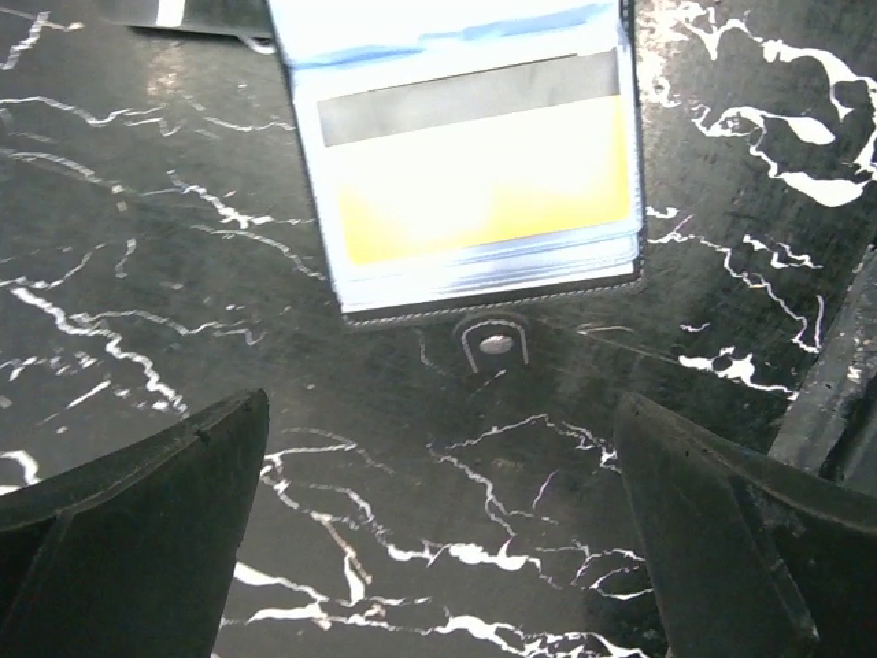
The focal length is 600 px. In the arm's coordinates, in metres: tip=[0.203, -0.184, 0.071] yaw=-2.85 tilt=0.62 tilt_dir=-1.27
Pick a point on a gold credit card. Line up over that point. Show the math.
Gold credit card: at (476, 158)
Going straight down, the gripper lands at: (441, 346)
Error right in the picture ≈ 0.011 m
Error up in the picture ≈ 0.061 m
Picture right, in the arm's axes = (cos(yaw), sin(yaw)) = (cos(-2.85), sin(-2.85)) = (-0.958, -0.287)
Picture up, in the arm's axes = (-sin(yaw), cos(yaw)) = (0.287, -0.958)
Move = error right × picture right + error up × picture up = 0.011 × (-0.958, -0.287) + 0.061 × (0.287, -0.958) = (0.007, -0.062) m
New position = tip + move = (0.203, -0.184) + (0.007, -0.062) = (0.210, -0.246) m
Length of the move = √(0.007² + (-0.062)²) = 0.062 m
Lined up already (within 0.02 m)? 0.062 ≥ 0.02, so no
